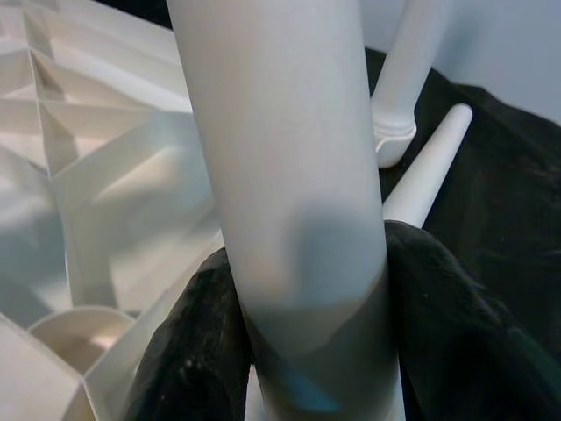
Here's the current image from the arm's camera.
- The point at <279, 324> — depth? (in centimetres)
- approx. 6.8 centimetres
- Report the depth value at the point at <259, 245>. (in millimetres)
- approx. 66 millimetres
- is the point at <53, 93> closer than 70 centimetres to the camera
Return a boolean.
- true
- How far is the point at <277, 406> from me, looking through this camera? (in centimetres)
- approx. 7.6 centimetres
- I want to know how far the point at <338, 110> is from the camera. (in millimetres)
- approx. 63 millimetres
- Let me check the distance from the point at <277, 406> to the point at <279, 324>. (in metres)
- approx. 0.022 metres
